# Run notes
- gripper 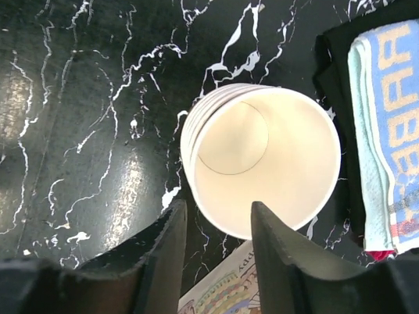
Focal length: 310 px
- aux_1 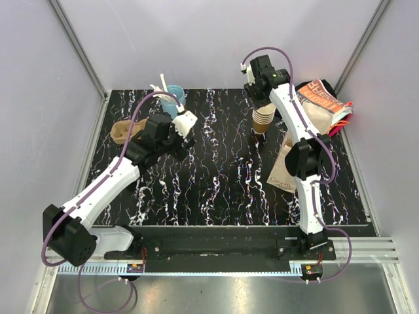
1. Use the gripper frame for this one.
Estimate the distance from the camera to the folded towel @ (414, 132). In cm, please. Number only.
30.7
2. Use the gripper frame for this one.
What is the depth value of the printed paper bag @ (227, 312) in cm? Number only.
29.0
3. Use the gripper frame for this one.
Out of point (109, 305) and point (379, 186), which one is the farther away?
point (379, 186)
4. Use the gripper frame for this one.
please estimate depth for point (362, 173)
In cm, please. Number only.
32.0
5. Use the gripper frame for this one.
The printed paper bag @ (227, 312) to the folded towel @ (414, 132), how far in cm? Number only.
26.4
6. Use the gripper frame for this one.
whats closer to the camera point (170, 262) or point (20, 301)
point (20, 301)
